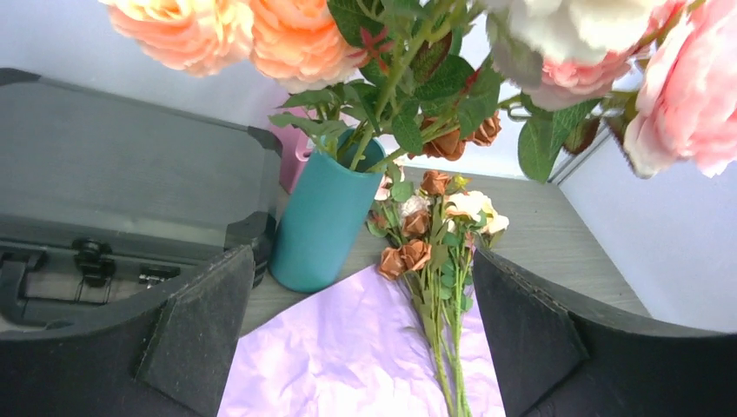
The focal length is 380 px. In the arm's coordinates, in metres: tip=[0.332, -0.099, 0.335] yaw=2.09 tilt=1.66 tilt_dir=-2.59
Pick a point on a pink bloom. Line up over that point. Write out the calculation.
Pink bloom: at (681, 129)
Going straight down, the gripper lands at: (266, 416)
Error right in the image ≈ 0.098 m
Error up in the image ≈ 0.026 m
Image right, in the arm's axes = (cos(yaw), sin(yaw)) = (cos(2.09), sin(2.09)) = (-0.496, 0.868)
Image up, in the arm's axes = (-sin(yaw), cos(yaw)) = (-0.868, -0.496)
Move = error right × image right + error up × image up = 0.098 × (-0.496, 0.868) + 0.026 × (-0.868, -0.496) = (-0.071, 0.072) m
Target = tip + move = (0.332, -0.099) + (-0.071, 0.072) = (0.261, -0.027) m
Length of the move = √((-0.071)² + 0.072²) = 0.101 m
Lined up before the move (within 0.02 m)? 0.101 ≥ 0.02, so no
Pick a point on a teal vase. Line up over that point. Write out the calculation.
Teal vase: at (328, 206)
Going straight down, the gripper lands at: (266, 416)
Error right in the image ≈ 0.019 m
Error up in the image ≈ 0.180 m
Image right, in the arm's axes = (cos(yaw), sin(yaw)) = (cos(2.09), sin(2.09)) = (-0.496, 0.868)
Image up, in the arm's axes = (-sin(yaw), cos(yaw)) = (-0.868, -0.496)
Move = error right × image right + error up × image up = 0.019 × (-0.496, 0.868) + 0.180 × (-0.868, -0.496) = (-0.166, -0.073) m
Target = tip + move = (0.332, -0.099) + (-0.166, -0.073) = (0.166, -0.172) m
Length of the move = √((-0.166)² + (-0.073)²) = 0.181 m
Lined up before the move (within 0.02 m)? 0.181 ≥ 0.02, so no
